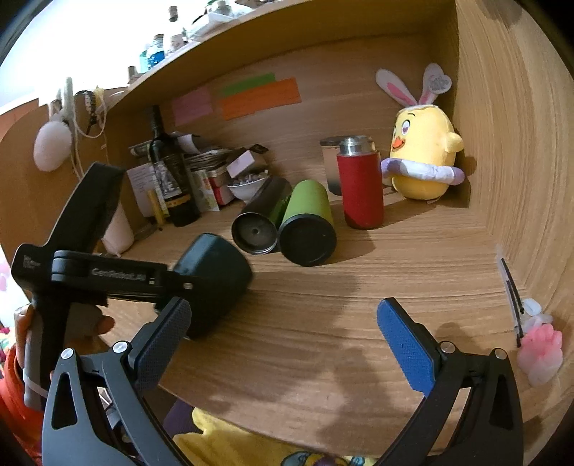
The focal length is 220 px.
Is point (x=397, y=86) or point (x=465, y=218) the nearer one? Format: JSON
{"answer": "point (x=465, y=218)"}

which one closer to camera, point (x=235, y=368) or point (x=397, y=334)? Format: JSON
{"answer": "point (x=397, y=334)"}

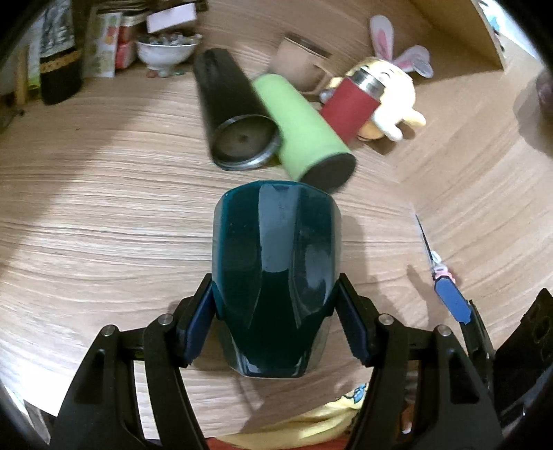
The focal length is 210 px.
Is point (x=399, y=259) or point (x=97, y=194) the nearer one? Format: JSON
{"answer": "point (x=97, y=194)"}

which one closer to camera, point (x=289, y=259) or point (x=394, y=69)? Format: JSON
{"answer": "point (x=289, y=259)"}

